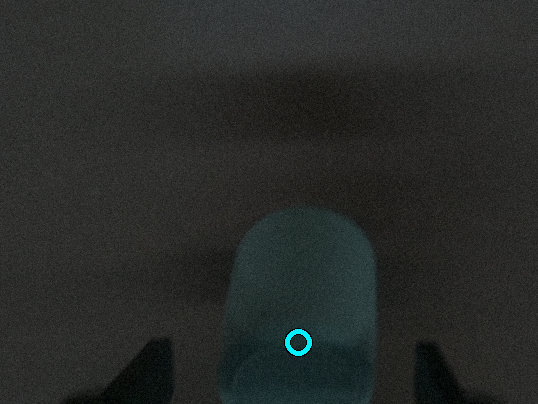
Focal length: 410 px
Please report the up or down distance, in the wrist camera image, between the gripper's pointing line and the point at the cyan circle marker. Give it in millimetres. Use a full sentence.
The end-effector-frame vertical offset from the gripper line to the point at the cyan circle marker comes out to 18 mm up.
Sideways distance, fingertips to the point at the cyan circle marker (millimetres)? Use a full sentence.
The horizontal offset in the image from the tool tip to the point at the cyan circle marker is 2 mm right.
